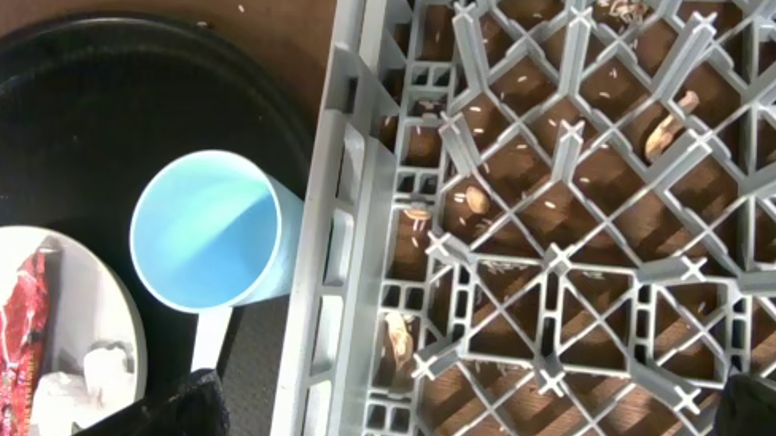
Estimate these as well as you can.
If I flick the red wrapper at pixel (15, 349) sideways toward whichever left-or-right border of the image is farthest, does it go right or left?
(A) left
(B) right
B

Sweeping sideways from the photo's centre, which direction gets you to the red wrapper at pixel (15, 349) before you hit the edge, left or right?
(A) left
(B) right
A

